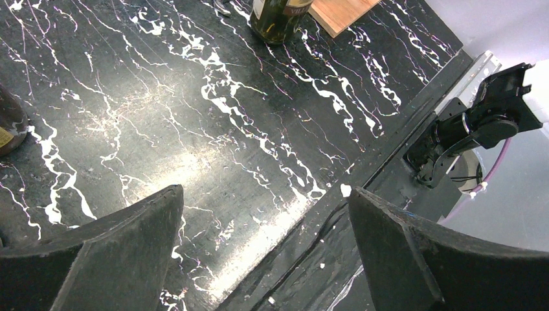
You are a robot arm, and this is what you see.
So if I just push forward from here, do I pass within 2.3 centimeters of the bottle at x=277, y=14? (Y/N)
N
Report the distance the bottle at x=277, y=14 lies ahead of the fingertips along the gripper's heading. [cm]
The approach depth from the fingertips to the bottle at x=277, y=14 is about 30.6 centimeters.
